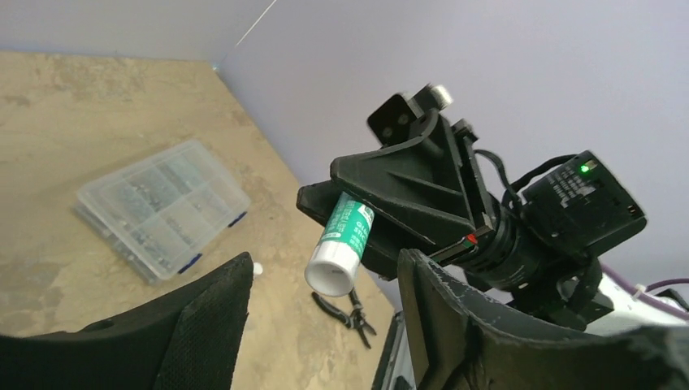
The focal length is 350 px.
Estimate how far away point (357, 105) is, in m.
0.739
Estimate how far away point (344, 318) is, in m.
0.645
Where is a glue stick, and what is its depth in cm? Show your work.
Location: (335, 257)
Edges: (320, 238), (360, 256)
Size in the image = √((360 - 320)² + (256 - 238)²) = 44 px
Real size ≈ 1.7 cm
Depth = focal length · real size / size in the image = 350 · 1.7 / 44 = 13.5 cm
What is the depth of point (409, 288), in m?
0.129
